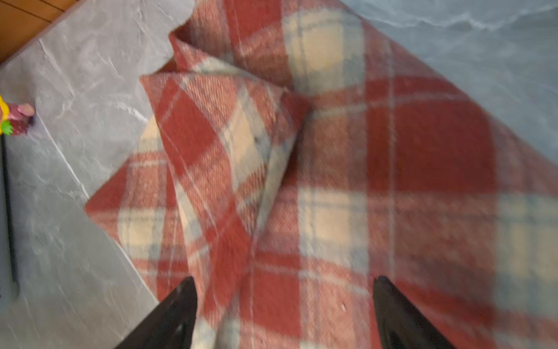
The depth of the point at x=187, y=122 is 0.157 metres.
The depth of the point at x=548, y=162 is 0.094 metres.
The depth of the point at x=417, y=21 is 0.123 metres.
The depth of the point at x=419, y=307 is 0.109 metres.
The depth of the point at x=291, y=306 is 0.152 metres.
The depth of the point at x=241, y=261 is 0.147 metres.
